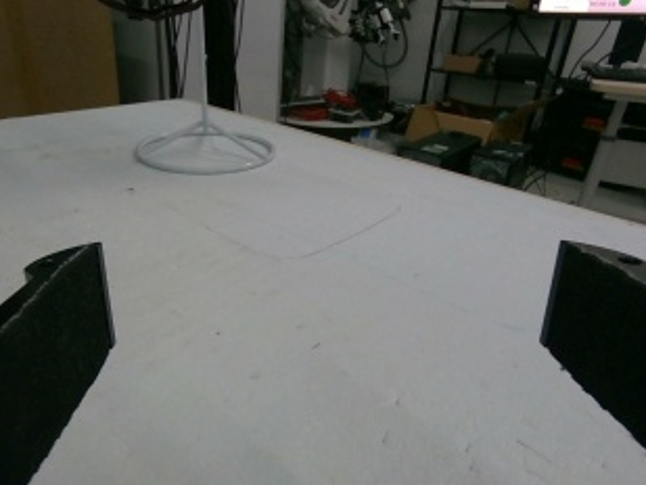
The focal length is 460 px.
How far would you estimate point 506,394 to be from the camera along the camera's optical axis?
0.189m

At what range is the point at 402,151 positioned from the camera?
5.427 ft

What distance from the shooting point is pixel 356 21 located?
2.798 meters

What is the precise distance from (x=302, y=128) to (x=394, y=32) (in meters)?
0.832

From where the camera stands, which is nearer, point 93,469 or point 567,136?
point 93,469

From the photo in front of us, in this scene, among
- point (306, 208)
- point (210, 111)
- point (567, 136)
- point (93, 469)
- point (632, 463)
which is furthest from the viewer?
point (567, 136)

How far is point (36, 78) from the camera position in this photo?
1.402 m

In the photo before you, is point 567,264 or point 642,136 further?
point 642,136

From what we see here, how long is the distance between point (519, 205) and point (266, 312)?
0.248 metres

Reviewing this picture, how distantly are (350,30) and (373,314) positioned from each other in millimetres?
2900

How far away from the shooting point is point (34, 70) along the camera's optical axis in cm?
138.8

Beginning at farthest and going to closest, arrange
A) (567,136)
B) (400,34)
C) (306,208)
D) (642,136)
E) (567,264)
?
(400,34)
(567,136)
(642,136)
(306,208)
(567,264)

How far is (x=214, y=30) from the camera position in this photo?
1.200 m

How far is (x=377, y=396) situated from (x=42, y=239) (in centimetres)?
22.1

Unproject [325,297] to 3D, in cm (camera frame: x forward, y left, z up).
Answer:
(23.7, 0.0, -2.9)

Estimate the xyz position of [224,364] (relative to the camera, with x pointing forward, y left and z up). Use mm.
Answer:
(186, 41, -51)

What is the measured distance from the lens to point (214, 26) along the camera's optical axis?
3.918 feet

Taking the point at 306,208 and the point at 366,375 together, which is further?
the point at 306,208

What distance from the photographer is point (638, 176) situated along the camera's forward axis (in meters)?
1.638

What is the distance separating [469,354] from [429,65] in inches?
126.94

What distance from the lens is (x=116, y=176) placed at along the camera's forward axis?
1.209 feet

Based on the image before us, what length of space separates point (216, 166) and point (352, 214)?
14.9 cm

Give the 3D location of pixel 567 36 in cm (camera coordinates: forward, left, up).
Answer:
(271.8, -138.2, 117.3)
